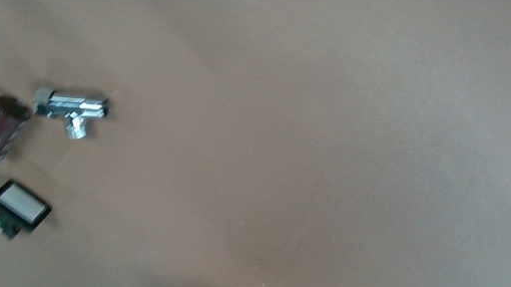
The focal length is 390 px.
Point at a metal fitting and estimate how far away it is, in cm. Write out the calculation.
Location: (78, 108)
Opposite edges: (33, 109), (91, 118)
Size in the image = sqrt((91 - 33)**2 + (118 - 109)**2) = 59 px
Physical size ~ 4.8 cm
Distance = focal length * physical size / size in the image = 390 * 4.8 / 59 = 31.7 cm
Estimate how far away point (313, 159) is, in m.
0.351
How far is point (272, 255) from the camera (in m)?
0.413
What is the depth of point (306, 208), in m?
0.379
